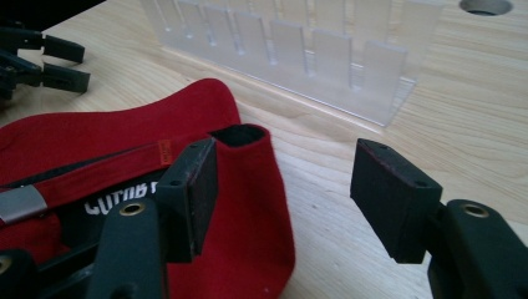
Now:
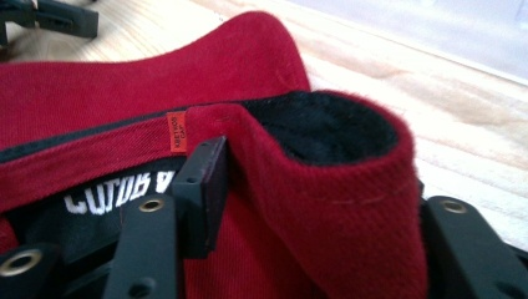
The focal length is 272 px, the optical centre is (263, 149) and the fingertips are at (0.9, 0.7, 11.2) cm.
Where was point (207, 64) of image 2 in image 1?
[180, 111]
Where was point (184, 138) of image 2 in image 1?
[170, 156]
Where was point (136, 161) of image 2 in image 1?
[137, 173]
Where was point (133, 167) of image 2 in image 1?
[135, 178]
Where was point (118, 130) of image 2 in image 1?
[125, 153]
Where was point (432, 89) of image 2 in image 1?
[320, 123]
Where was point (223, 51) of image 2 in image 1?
[191, 103]
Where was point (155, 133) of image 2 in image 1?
[149, 154]
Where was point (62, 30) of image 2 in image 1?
[62, 87]
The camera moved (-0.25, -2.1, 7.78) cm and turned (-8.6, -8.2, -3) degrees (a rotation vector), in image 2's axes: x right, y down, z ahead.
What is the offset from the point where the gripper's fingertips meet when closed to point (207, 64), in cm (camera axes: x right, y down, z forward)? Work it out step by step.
Match in image 1: (180, 111)
Lens distortion: small
Without the rotation = (180, 111) rotated by (8.6, 8.2, 3) degrees = (222, 67)
Shift in x = 222 − 207 = 15 px
Pixels from centre = 222 − 263 = -41 px
Depth = (focal length × move right − pixels from centre × move ahead) / shift = (272 × (-0.25) − (-41) × 7.78) / 15 = (-68 − (-318.98)) / 15 = 250.98 / 15 = 16.7 cm
Right of the camera = (x − centre x) × depth / focal length = (207 − 263) × 16.7 / 272 = -3.4 cm
Down from the camera = (y − centre y) × depth / focal length = (64 − 149) × 16.7 / 272 = -5.2 cm
From the fingertips = (right, down, depth) − fingertips = (-3.4, -5.2, 16.7) − (0.9, 0.7, 11.2) = (-4.3, -5.9, 5.5) cm
Between the fingers? no
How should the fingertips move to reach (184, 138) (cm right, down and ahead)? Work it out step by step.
Match in image 1: (170, 156)
Lens distortion: small
Without the rotation = (170, 156) rotated by (8.6, 8.2, 3) degrees = (212, 112)
Shift in x = 212 − 184 = 28 px
Pixels from centre = 212 − 263 = -51 px
Depth = (focal length × move right − pixels from centre × move ahead) / shift = (272 × (-0.25) − (-51) × 7.78) / 28 = (-68 − (-396.78)) / 28 = 328.78 / 28 = 11.7 cm
Right of the camera = (x − centre x) × depth / focal length = (184 − 263) × 11.7 / 272 = -3.4 cm
Down from the camera = (y − centre y) × depth / focal length = (138 − 149) × 11.7 / 272 = -0.5 cm
From the fingertips = (right, down, depth) − fingertips = (-3.4, -0.5, 11.7) − (0.9, 0.7, 11.2) = (-4.3, -1.2, 0.5) cm
Between the fingers? maybe
